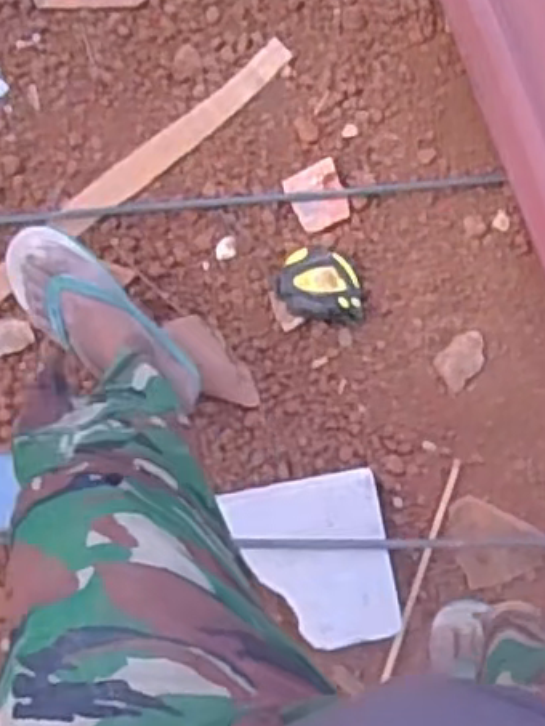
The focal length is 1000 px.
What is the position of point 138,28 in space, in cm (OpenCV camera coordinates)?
(-17.8, -44.7, 132.8)

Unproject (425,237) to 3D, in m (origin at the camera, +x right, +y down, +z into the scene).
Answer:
(0.201, -0.164, 1.299)

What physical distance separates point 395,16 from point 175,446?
0.720 m

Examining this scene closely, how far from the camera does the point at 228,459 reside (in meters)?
1.309

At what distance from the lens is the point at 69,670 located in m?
0.588

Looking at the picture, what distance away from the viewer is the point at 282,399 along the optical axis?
4.275 feet

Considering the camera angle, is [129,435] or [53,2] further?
[53,2]

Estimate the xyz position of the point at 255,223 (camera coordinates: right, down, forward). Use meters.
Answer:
(-0.021, -0.182, 1.304)

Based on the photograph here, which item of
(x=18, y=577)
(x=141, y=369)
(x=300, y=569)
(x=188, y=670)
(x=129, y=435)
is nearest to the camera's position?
(x=188, y=670)

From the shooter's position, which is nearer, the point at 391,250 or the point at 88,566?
the point at 88,566

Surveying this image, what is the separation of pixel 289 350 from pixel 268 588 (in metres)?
0.302

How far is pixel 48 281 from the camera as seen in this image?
3.814ft

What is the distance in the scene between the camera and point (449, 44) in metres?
1.291

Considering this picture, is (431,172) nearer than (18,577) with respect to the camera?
No

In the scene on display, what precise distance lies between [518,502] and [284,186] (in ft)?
1.670

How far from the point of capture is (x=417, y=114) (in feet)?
4.276

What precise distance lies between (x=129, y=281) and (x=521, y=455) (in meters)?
0.562

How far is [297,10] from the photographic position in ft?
4.315

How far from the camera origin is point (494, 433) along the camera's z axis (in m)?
1.292

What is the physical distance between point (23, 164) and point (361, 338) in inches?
20.07

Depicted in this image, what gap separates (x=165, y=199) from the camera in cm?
132.3

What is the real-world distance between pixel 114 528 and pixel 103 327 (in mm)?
500

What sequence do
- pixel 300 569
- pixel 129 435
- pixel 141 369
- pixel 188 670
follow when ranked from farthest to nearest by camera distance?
pixel 300 569 → pixel 141 369 → pixel 129 435 → pixel 188 670
